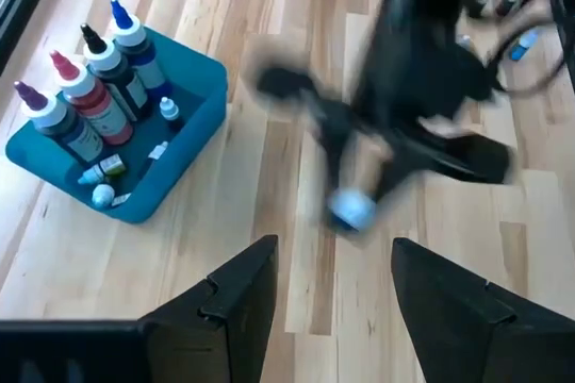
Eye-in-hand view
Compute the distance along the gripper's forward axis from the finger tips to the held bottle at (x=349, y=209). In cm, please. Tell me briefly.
Something like 14.6 cm.
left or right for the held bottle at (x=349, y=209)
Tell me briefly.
Confirmed: right.
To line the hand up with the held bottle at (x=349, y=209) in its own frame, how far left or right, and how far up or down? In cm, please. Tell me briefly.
Go 1.9 cm to the right and 4.4 cm down.
